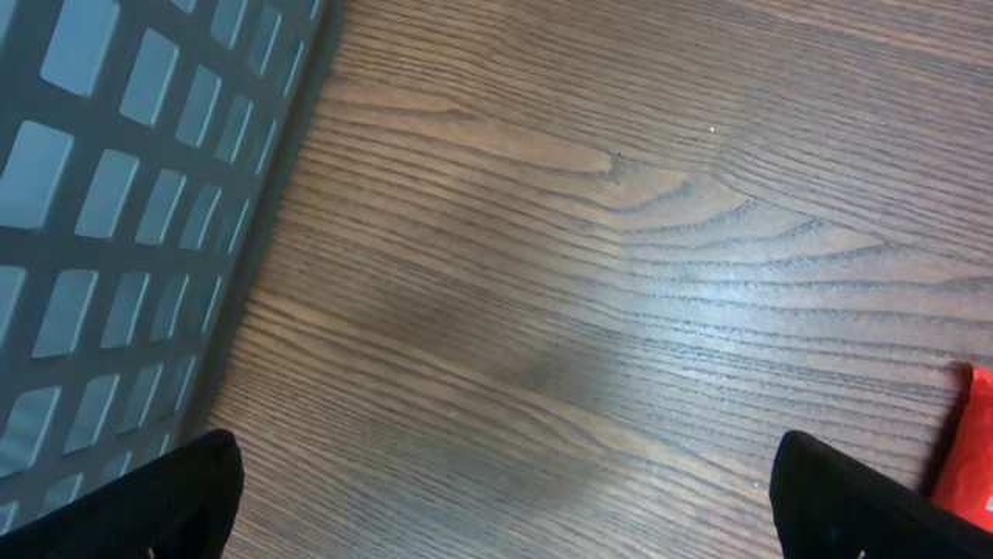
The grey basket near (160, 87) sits 143 millimetres from the gripper's fingertips.
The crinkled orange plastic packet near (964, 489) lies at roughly 208 millimetres from the camera.
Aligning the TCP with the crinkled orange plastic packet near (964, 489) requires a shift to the right.
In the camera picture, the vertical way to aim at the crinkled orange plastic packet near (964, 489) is down.
